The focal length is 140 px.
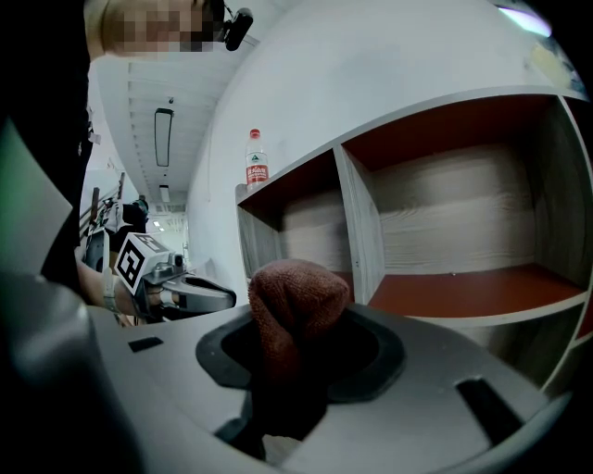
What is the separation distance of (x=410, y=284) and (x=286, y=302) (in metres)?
0.213

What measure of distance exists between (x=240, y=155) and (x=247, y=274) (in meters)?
0.616

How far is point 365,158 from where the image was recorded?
194mm

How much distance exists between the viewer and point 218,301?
6.47 inches

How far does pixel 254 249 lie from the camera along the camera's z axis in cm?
39.0

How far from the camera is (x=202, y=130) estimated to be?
154.2cm

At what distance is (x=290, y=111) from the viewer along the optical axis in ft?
1.220

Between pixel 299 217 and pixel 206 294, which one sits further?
pixel 299 217

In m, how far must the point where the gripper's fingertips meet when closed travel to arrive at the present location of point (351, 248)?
0.091

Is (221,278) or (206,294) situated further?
(221,278)

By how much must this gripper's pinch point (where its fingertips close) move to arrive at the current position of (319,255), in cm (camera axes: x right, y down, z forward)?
(5.9, 0.4, 24.5)

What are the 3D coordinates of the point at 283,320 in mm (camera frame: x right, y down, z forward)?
(-10, 54, 78)

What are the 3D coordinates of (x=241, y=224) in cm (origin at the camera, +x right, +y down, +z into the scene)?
(-15.9, -2.5, 37.1)

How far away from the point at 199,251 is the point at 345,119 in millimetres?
2265

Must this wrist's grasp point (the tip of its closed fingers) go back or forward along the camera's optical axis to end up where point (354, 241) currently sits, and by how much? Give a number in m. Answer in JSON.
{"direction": "forward", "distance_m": 0.047}

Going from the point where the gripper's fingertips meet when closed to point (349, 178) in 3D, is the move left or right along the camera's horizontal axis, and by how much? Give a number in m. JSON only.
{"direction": "right", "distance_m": 0.067}

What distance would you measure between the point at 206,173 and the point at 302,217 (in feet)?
4.803

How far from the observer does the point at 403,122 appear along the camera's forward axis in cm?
10.5

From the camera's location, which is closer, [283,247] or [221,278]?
[283,247]

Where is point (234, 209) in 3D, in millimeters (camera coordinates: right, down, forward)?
(-353, -132, 726)

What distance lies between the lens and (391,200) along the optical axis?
0.230m

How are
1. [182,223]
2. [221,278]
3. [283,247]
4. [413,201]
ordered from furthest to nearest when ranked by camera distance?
[182,223] → [221,278] → [283,247] → [413,201]

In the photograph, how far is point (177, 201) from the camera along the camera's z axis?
3116mm

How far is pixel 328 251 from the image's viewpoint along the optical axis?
331mm

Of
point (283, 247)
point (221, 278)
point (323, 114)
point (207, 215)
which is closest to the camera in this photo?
point (323, 114)

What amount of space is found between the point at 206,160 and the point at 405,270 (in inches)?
72.80

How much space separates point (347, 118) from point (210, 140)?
1.555 meters
